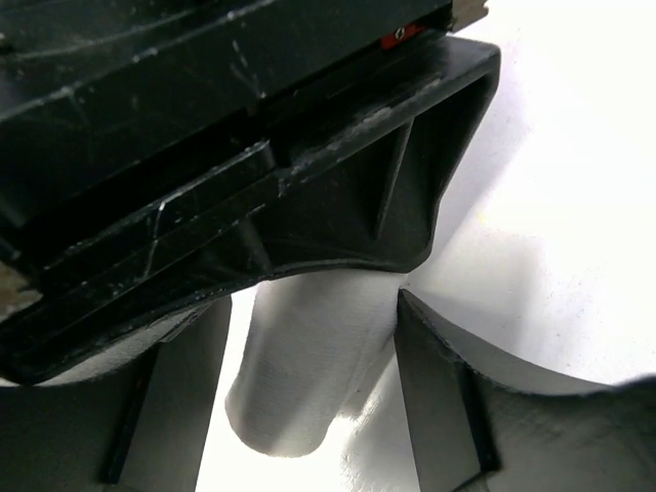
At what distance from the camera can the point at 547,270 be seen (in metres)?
0.141

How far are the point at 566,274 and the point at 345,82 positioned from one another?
112 millimetres

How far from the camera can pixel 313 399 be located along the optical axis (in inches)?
4.95

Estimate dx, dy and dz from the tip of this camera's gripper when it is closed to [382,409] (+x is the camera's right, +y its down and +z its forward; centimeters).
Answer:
(2.7, 4.2, 0.0)

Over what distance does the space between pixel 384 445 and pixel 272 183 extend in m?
0.122

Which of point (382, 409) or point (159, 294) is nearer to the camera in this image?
point (159, 294)

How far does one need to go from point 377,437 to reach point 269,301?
6.8cm

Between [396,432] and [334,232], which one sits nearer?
[334,232]

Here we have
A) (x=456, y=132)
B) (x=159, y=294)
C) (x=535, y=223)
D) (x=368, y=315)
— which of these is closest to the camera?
(x=159, y=294)

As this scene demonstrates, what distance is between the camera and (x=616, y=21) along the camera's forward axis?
0.488ft

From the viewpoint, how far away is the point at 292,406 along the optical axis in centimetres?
12.5

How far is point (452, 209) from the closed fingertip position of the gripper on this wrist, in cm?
6.4

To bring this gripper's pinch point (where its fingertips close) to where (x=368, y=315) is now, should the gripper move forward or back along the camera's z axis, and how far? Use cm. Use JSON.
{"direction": "back", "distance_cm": 2.4}

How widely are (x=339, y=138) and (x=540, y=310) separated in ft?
0.364

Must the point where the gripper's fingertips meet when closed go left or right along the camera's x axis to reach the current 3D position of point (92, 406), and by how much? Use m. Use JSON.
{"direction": "left", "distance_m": 0.032}

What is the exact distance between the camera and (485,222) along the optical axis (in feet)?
0.493

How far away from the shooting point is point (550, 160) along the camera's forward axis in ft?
0.483

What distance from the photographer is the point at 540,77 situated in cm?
15.3

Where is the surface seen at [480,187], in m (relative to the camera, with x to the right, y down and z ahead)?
(0.059, -0.024, 0.153)

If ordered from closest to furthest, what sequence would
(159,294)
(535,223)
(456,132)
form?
(159,294) < (456,132) < (535,223)

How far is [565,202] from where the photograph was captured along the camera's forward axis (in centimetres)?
14.3

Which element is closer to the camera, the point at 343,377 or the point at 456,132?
the point at 456,132

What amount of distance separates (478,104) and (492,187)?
2.88 inches

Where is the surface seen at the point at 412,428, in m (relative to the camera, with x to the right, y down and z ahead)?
(0.025, 0.053, 0.116)

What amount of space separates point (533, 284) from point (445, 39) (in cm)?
9.6

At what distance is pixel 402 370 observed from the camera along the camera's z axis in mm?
132

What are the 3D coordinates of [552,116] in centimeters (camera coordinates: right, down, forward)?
(8.5, -5.0, 15.0)
